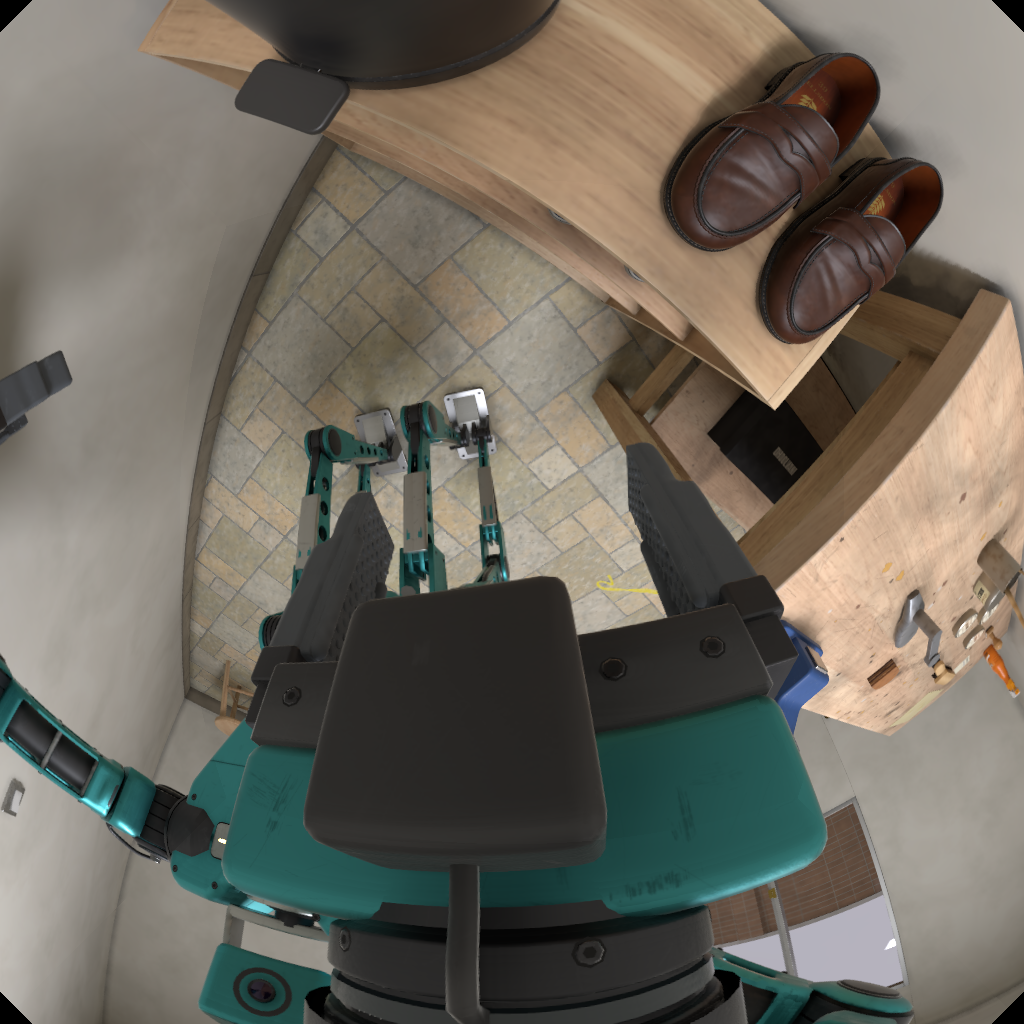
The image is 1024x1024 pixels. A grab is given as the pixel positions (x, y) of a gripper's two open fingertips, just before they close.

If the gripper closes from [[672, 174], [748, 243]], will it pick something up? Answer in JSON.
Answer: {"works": false, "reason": "off_balance"}

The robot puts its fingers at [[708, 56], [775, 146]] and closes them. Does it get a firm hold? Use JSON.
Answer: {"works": false, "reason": "finger_hits_object"}

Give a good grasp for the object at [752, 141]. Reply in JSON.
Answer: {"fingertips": [[759, 97], [824, 186]]}

